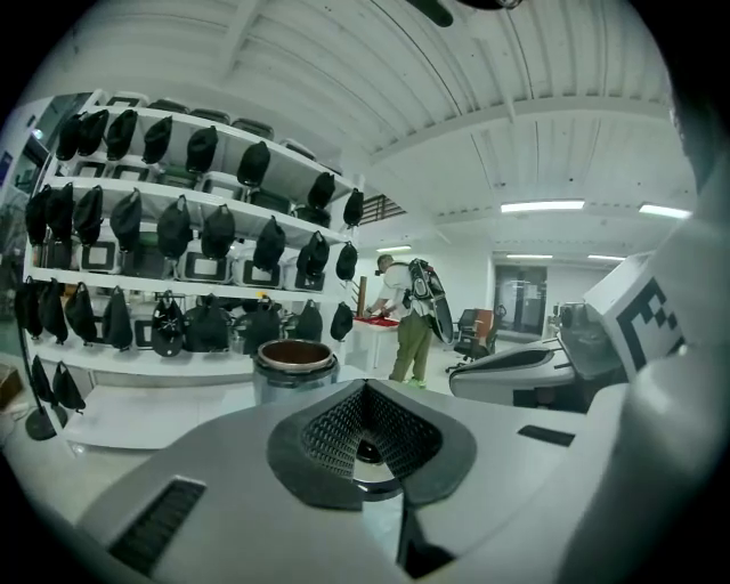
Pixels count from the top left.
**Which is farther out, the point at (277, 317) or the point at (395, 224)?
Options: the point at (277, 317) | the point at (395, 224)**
the point at (395, 224)

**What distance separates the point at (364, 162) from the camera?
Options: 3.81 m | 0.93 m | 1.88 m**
1.88 m

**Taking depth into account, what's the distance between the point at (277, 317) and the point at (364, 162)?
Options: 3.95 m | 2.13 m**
2.13 m

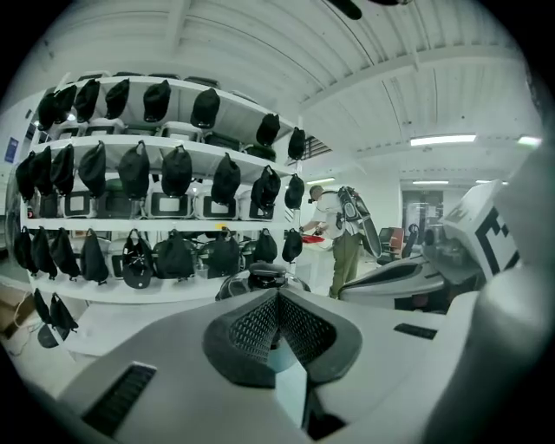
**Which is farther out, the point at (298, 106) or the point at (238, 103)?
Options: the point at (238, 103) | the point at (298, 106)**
the point at (298, 106)

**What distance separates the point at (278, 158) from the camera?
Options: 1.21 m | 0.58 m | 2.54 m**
1.21 m

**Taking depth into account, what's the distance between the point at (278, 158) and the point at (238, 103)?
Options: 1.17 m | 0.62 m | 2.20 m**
0.62 m

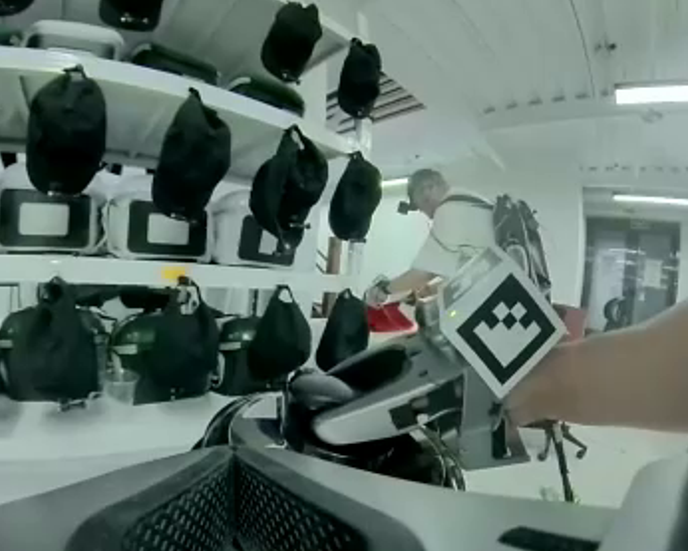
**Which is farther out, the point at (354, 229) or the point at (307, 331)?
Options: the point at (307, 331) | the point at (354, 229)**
the point at (354, 229)

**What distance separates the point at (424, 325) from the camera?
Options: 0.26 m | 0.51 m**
0.26 m

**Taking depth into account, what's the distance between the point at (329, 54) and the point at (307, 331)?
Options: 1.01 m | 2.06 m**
1.01 m

